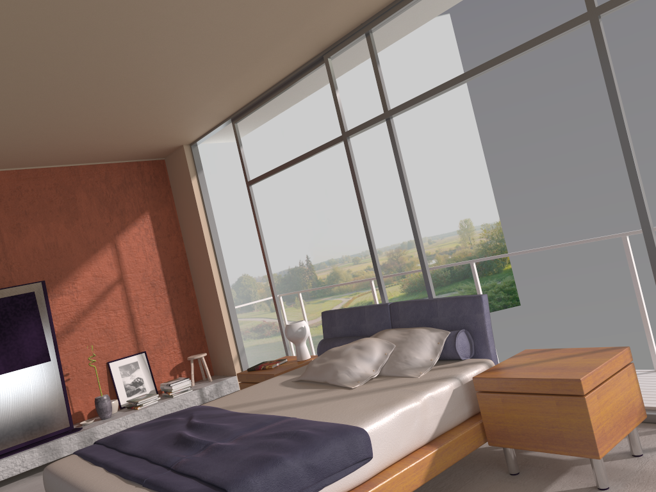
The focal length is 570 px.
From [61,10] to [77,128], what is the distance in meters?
2.29

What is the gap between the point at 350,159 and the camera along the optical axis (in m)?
4.92

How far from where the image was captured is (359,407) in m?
3.07

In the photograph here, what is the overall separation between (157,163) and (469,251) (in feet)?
60.6

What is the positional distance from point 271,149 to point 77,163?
17.6 m

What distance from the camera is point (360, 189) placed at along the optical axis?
4.91 metres

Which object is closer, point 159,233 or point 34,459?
point 34,459

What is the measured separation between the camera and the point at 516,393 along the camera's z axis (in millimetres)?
2962

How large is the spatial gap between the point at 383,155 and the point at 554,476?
21.6m

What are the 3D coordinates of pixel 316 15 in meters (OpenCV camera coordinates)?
(-0.08, -1.70, 4.20)

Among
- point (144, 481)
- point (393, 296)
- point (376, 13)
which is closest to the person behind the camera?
point (144, 481)

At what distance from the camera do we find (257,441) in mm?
2752

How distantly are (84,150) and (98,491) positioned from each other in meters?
4.44

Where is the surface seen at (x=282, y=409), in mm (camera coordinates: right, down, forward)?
(-277, 985, 3431)

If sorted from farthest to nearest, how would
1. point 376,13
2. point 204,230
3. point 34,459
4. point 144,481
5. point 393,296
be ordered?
point 393,296 → point 204,230 → point 34,459 → point 376,13 → point 144,481

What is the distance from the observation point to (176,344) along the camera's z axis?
7.08 metres

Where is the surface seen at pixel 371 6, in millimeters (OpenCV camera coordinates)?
(329, -1799, 4261)

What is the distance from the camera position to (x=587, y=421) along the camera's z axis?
267 cm

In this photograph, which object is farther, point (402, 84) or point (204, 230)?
point (402, 84)

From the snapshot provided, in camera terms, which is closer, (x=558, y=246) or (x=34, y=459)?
(x=558, y=246)

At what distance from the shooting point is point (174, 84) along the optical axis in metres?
4.89

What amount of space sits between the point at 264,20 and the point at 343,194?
19.9 m

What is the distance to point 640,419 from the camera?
117 inches
